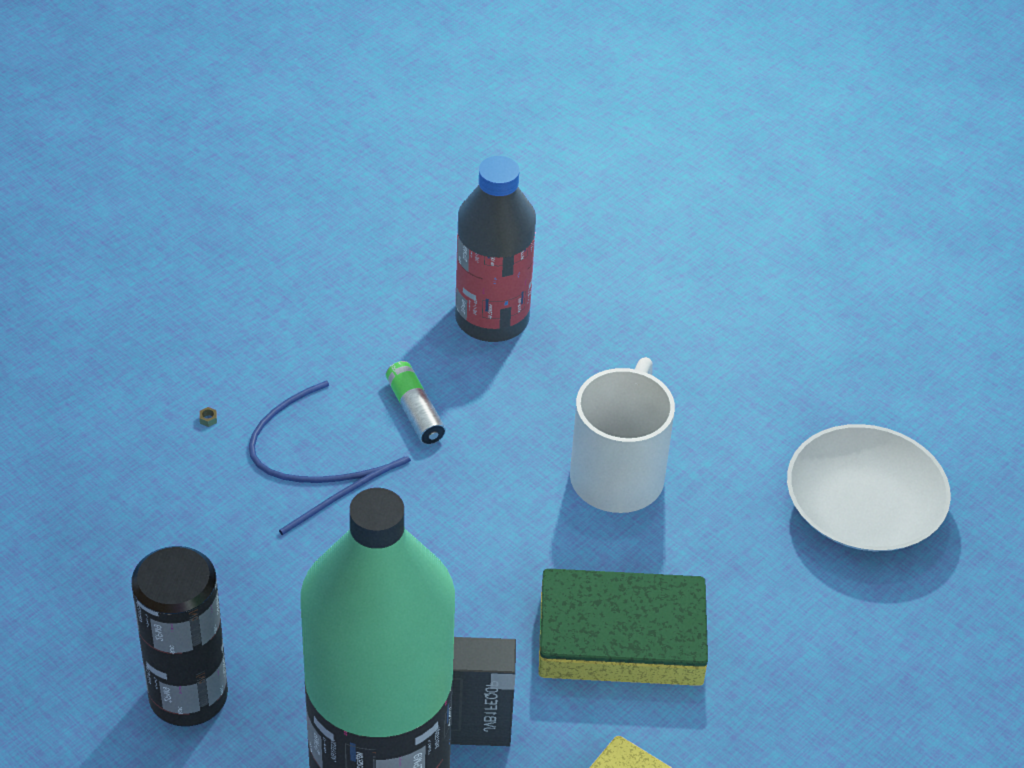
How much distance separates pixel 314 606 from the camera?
1.207 metres

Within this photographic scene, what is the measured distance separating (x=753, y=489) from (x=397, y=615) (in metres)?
0.473

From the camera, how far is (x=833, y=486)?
5.231 ft

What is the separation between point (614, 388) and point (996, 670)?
33.5 centimetres

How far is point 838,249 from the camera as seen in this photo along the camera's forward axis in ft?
5.814

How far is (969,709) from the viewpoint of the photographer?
147.0cm

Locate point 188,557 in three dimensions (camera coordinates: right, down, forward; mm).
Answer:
(-204, 110, 1364)

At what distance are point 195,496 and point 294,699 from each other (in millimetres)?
193

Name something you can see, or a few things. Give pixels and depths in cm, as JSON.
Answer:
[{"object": "bowl", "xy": [868, 487], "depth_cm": 159.5}, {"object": "bottle", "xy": [378, 645], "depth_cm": 119.4}]

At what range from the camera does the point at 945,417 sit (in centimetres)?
165.1

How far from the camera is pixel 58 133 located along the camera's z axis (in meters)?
1.831

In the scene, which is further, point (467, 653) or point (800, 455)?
point (800, 455)

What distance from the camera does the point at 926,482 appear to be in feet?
5.202

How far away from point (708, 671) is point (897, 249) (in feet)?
1.515

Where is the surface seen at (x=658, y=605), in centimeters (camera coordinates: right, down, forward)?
(10.1, 15.2, 148.3)

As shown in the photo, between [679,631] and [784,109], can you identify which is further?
[784,109]

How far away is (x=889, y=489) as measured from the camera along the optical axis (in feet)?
5.232
